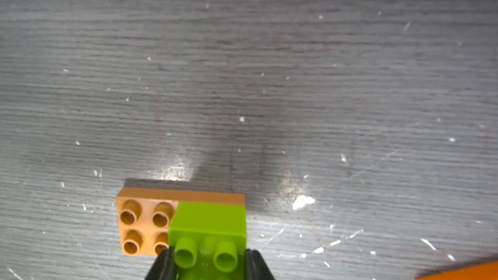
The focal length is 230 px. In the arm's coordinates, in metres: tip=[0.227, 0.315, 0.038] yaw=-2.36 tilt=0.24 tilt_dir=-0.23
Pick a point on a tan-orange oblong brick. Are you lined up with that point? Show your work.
Tan-orange oblong brick: at (142, 221)
Going straight down, the gripper lands at: (219, 260)
Offset right in the image: about -0.040 m
Offset up in the image: about 0.003 m
Image right, in the arm's axes = (cos(yaw), sin(yaw)) = (cos(-2.36), sin(-2.36)) = (-0.710, -0.704)
Image up, in the arm's axes = (-sin(yaw), cos(yaw)) = (0.704, -0.710)
Move = offset right * image right + offset up * image up = -0.040 * (-0.710, -0.704) + 0.003 * (0.704, -0.710) = (0.031, 0.026) m
New position = tip + move = (0.227, 0.315) + (0.031, 0.026) = (0.258, 0.341) m
Length of the move = sqrt(0.031^2 + 0.026^2) = 0.040 m
Lined up (within 0.02 m)? 0.040 >= 0.02, so no
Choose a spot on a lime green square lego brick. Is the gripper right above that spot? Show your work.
Lime green square lego brick: at (207, 224)
Going straight down, the gripper lands at: (219, 260)
Offset right in the image: about -0.006 m
Offset up in the image: about 0.013 m
Image right, in the arm's axes = (cos(yaw), sin(yaw)) = (cos(-2.36), sin(-2.36)) = (-0.710, -0.704)
Image up, in the arm's axes = (-sin(yaw), cos(yaw)) = (0.704, -0.710)
Move = offset right * image right + offset up * image up = -0.006 * (-0.710, -0.704) + 0.013 * (0.704, -0.710) = (0.013, -0.005) m
New position = tip + move = (0.227, 0.315) + (0.013, -0.005) = (0.240, 0.310) m
Length of the move = sqrt(0.013^2 + (-0.005)^2) = 0.014 m
Lined up (within 0.02 m)? 0.014 < 0.02, so yes
